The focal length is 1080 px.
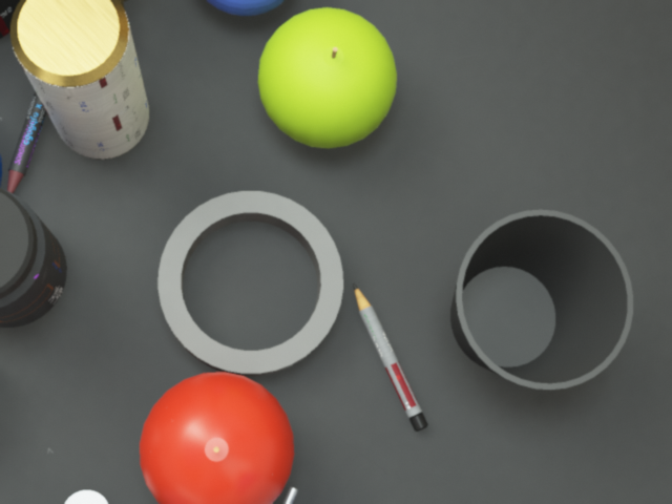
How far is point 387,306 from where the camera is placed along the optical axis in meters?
0.616

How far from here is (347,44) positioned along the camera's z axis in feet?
1.860

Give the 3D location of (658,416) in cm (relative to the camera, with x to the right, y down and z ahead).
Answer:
(18.5, 9.4, 62.0)

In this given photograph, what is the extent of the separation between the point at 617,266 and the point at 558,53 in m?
0.165

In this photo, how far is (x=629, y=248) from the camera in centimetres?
63.6

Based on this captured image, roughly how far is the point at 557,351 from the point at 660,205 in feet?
0.383

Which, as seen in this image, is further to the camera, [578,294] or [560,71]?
[560,71]

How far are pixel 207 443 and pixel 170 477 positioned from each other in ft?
0.081

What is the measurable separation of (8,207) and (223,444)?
0.152 metres

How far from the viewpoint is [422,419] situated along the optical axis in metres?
0.598

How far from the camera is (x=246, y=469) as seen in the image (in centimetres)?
52.4

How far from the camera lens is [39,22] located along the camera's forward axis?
487 millimetres

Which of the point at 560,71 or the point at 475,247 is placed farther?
the point at 560,71

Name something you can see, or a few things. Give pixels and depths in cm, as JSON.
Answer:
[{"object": "pen", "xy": [391, 362], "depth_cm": 60.2}, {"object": "cup", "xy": [542, 300], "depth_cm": 62.1}, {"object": "can", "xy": [83, 71], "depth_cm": 48.5}]

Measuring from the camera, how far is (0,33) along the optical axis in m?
0.609

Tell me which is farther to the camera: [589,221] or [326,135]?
[589,221]

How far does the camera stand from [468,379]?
2.010 ft

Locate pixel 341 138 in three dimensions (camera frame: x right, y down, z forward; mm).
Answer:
(3, -62, 584)
